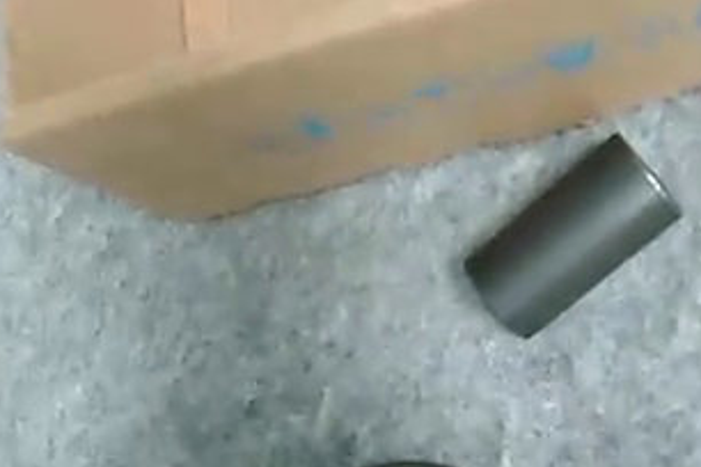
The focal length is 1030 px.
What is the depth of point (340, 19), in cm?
14.7
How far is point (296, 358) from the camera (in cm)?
20.6
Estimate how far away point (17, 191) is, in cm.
24.4
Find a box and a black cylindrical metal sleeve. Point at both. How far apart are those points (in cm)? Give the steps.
Box: pixel (223, 49), depth ≈ 15.5 cm
Black cylindrical metal sleeve: pixel (605, 209), depth ≈ 16.8 cm
Offset across the image ≈ 6.3 cm
Depth offset = 16.8 - 15.5 = 1.3 cm
Straight-line distance = √(offset across the image² + depth offset²) = √(6.3² + 1.3²) = 6.4 cm
